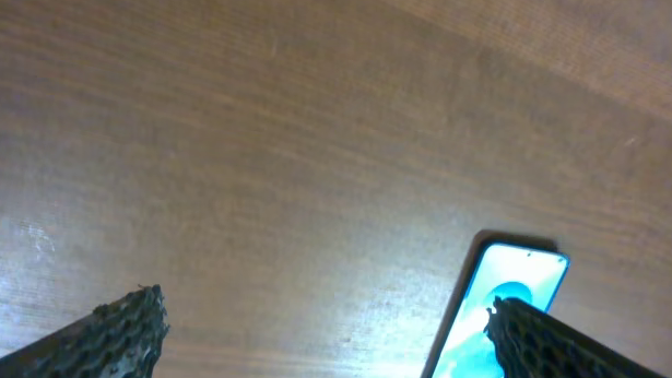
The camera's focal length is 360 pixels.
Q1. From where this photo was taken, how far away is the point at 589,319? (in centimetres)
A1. 30.9 centimetres.

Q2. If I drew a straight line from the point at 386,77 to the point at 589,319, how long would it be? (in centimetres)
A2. 28.2 centimetres.

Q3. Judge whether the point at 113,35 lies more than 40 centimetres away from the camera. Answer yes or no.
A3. No.

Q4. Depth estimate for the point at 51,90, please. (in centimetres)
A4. 18.3 centimetres.

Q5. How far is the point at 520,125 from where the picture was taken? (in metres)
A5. 0.240 metres.

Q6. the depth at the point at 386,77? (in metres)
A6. 0.213 metres.

